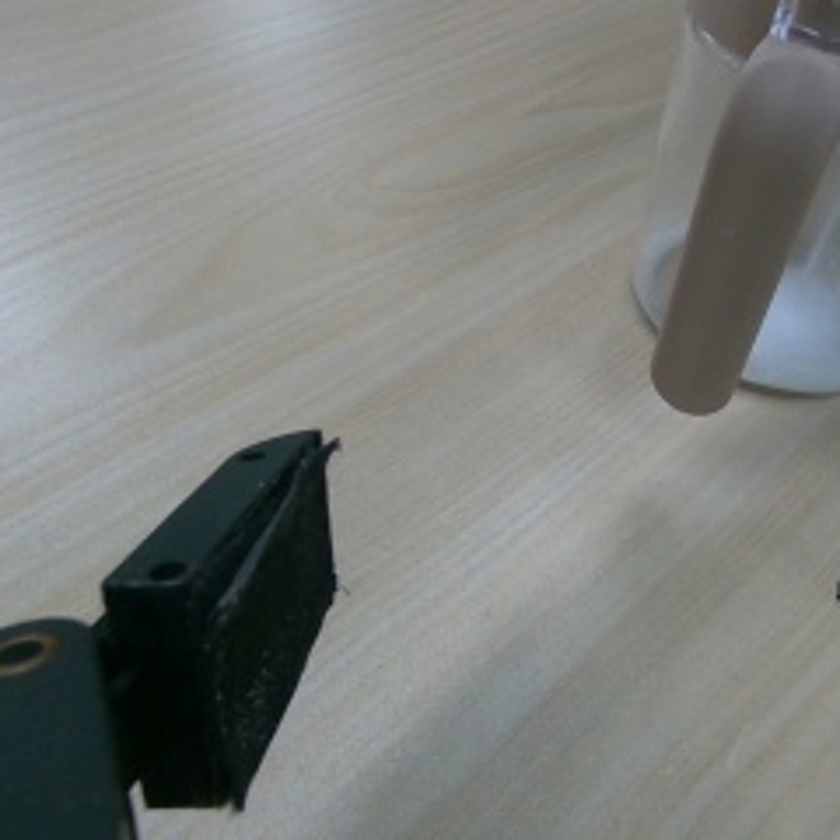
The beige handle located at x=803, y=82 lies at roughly 11.2 cm from the camera.
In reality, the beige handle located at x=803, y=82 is 1.7 cm wide.
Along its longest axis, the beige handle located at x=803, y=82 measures 6.7 cm.
